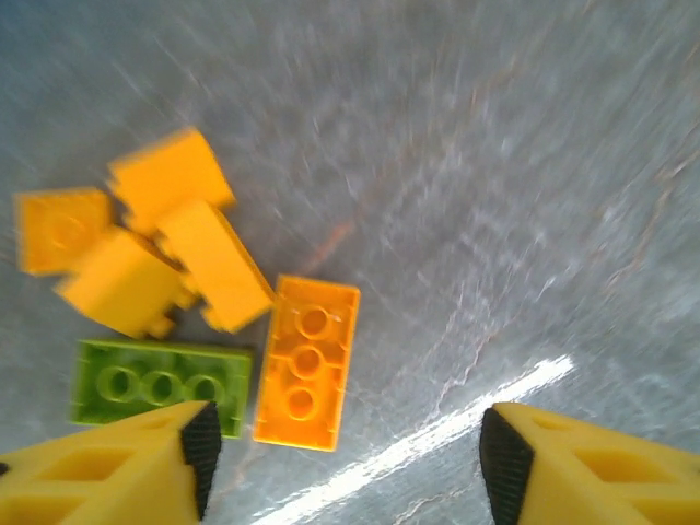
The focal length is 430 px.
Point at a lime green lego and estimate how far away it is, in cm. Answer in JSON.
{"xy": [127, 377], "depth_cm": 16.7}
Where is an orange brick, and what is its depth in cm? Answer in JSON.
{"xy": [61, 223], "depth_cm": 17.2}
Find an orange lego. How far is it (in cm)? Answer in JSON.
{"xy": [312, 328], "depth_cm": 17.0}
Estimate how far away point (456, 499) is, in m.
0.190
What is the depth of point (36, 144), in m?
0.186
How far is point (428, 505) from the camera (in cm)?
18.9
